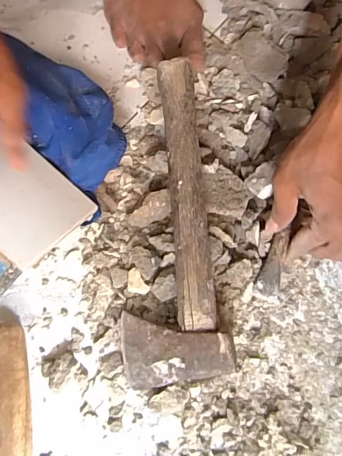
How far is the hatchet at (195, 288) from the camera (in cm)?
38.0
